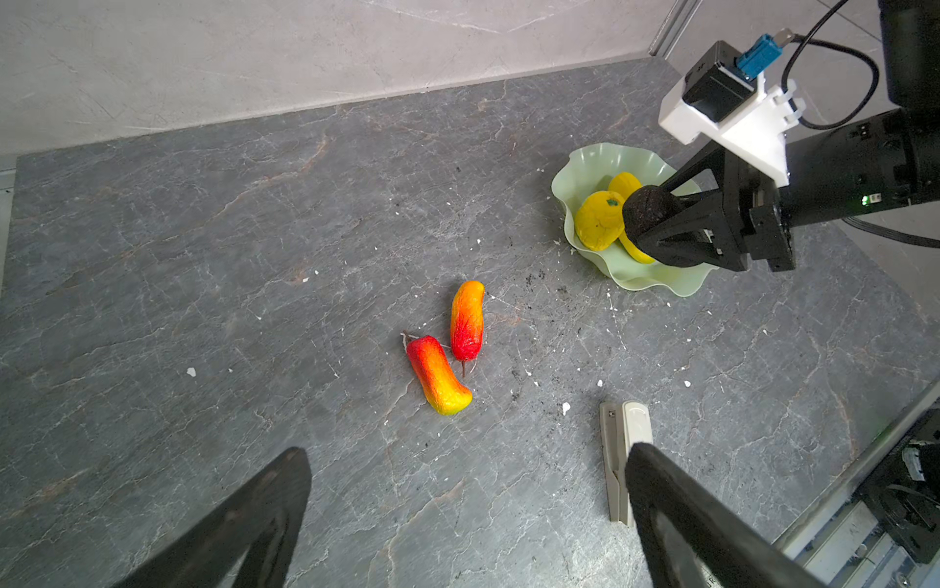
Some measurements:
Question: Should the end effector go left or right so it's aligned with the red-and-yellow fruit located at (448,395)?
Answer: left

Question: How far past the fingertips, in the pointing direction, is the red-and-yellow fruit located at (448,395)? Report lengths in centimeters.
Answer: 17.4

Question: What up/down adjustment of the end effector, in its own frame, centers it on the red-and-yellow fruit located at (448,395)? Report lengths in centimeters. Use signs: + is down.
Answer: 14.2

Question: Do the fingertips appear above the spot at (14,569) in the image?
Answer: yes

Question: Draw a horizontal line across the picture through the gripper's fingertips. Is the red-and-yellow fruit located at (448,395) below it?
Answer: no

